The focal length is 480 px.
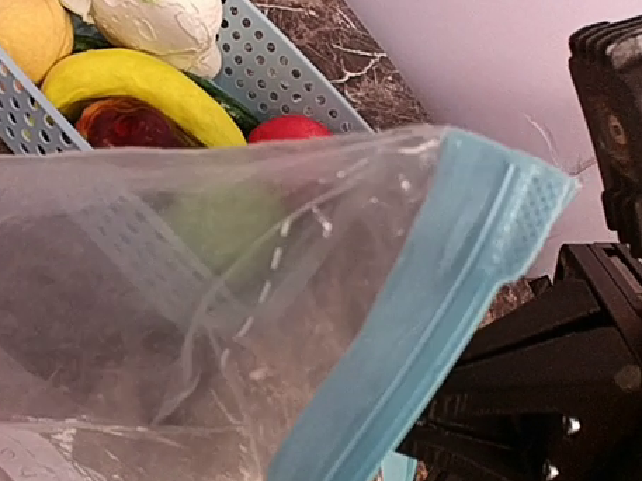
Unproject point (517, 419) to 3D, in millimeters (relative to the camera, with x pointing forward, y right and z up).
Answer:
(139, 64, -56)

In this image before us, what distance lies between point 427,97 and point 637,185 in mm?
671

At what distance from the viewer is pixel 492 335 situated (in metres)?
0.132

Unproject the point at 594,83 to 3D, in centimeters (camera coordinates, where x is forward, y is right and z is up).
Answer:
(9.3, 6.1, 3.6)

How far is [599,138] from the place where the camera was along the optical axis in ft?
0.345

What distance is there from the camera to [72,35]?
0.899 feet

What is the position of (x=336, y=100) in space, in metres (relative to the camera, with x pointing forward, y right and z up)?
(0.373, 0.013, 0.112)

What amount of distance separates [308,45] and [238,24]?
0.188 meters

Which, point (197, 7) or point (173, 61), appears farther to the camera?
point (173, 61)

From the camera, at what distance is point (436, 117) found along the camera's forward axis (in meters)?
0.722

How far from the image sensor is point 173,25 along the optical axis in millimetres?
251

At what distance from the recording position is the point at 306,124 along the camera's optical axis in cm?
35.8

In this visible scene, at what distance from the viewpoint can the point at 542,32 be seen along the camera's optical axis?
57.9 centimetres

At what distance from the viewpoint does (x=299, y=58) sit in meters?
0.365

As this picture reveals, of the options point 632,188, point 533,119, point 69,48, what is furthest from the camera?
point 533,119

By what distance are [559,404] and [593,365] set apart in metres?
0.013

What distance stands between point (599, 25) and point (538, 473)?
0.123 meters

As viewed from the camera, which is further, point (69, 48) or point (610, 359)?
point (69, 48)

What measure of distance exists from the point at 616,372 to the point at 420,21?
2.264 ft

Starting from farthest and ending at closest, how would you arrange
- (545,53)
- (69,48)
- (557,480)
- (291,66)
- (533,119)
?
(533,119), (545,53), (291,66), (69,48), (557,480)

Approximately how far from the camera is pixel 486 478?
129 millimetres

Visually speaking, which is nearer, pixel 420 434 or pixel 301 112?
pixel 420 434

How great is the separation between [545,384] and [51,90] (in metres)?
0.293
